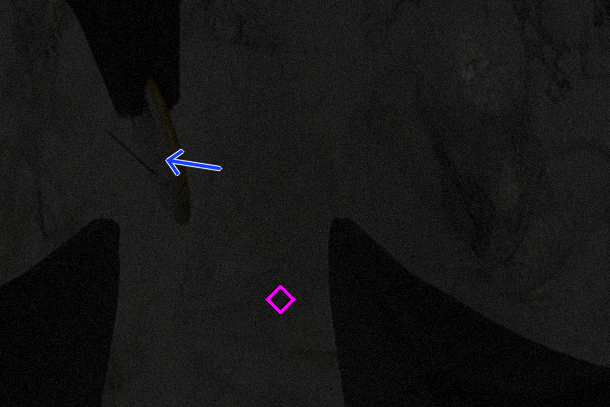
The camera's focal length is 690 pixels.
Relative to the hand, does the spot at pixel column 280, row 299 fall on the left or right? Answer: right
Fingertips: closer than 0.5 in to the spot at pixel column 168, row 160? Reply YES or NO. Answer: NO
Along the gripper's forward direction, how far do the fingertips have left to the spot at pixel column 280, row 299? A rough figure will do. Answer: ~2 in
